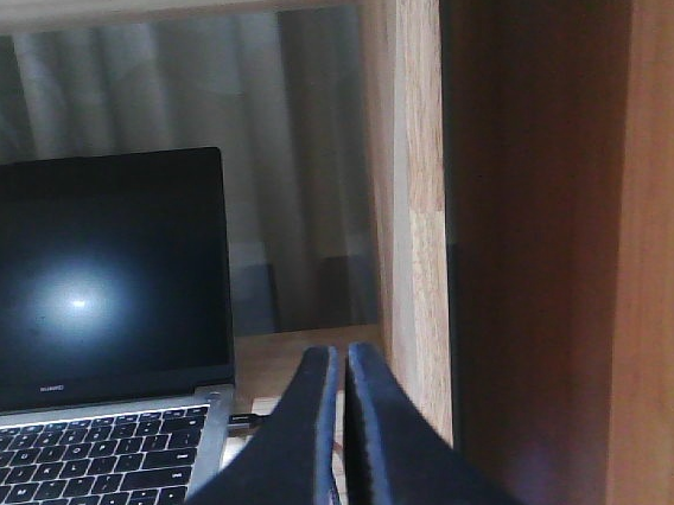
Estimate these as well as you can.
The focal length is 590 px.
Q1. The surface at x=129, y=392 — depth?
A1. 513 mm

Q2. What is the direct line distance between the surface at x=129, y=392 and the surface at x=432, y=205?
A2. 349 mm

Q3. Relative to the camera, is the surface at x=246, y=269 nearer than the surface at x=432, y=205?
A3. no

